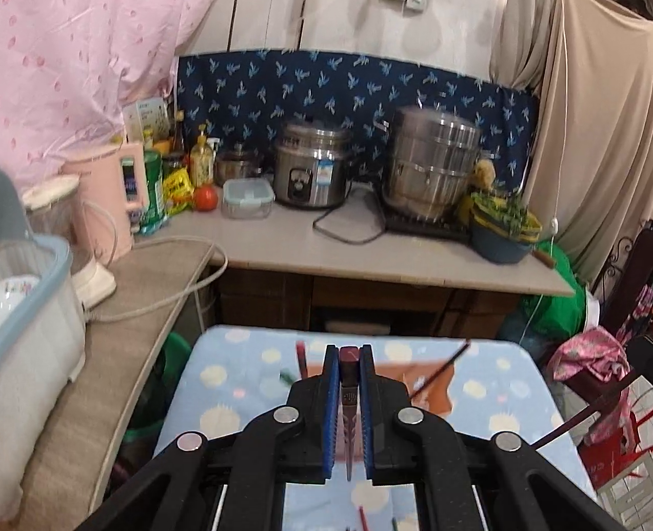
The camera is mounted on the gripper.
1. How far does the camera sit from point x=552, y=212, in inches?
It's roughly 37.5 inches from the lens.
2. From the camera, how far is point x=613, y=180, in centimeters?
Depth: 88.8 centimeters.
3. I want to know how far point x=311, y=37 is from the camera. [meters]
1.001 meters or so.
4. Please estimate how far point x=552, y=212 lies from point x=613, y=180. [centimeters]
Best guess: 41.3 centimeters.
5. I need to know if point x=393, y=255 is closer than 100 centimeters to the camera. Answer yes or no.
Yes.
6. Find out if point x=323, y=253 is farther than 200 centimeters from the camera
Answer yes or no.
No.
